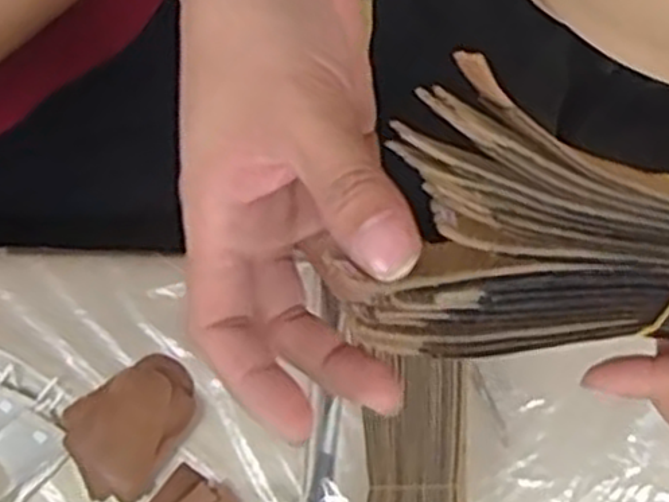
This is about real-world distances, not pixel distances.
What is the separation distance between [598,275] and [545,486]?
303 millimetres

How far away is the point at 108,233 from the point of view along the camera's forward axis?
746 millimetres

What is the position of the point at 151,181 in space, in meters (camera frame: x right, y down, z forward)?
(-0.141, -0.056, 0.758)

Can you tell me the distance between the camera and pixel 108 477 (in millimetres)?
564

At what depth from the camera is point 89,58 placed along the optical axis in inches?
28.55

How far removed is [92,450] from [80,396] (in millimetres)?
35

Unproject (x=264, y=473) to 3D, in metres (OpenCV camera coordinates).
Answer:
(-0.038, 0.127, 0.555)

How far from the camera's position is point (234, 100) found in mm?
262

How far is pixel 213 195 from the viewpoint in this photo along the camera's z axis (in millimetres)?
271

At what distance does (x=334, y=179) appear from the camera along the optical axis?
0.25 m

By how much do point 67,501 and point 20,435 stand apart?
4.7 cm

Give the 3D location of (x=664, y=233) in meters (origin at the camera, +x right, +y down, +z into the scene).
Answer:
(0.095, -0.005, 0.261)

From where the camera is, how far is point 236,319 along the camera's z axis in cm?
28.0

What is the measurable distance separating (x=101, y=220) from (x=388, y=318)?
527 millimetres

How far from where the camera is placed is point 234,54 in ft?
0.85

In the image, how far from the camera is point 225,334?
27.8 centimetres

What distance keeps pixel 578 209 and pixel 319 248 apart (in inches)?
3.74

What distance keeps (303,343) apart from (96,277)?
0.33 meters
